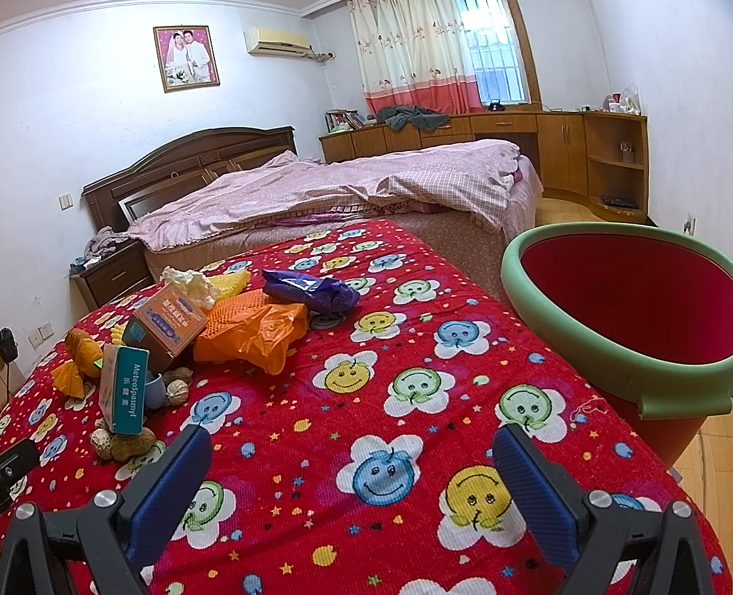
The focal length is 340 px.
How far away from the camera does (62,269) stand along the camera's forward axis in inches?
57.70

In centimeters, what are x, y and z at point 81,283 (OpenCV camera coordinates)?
(-162.5, -12.6, 145.4)

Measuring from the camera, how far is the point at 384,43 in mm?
2948

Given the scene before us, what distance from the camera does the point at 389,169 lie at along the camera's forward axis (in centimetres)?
154.2

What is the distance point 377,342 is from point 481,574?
0.506 ft

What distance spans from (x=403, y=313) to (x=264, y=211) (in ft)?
3.602

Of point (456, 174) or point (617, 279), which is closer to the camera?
point (617, 279)

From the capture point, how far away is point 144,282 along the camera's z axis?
168.9cm

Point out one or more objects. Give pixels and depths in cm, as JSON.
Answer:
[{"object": "counter", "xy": [405, 443], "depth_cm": 14.1}]

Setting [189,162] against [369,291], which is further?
[189,162]

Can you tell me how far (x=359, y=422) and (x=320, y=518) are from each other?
0.054 meters

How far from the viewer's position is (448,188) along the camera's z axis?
2.706ft

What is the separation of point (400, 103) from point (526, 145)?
1409mm

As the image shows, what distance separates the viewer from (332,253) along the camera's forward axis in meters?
0.407

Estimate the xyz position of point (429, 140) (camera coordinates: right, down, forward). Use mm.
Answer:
(617, -1523, 3017)

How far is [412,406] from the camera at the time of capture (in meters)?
0.161

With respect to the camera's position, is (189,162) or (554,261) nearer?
(554,261)

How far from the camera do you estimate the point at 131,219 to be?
1.774 metres
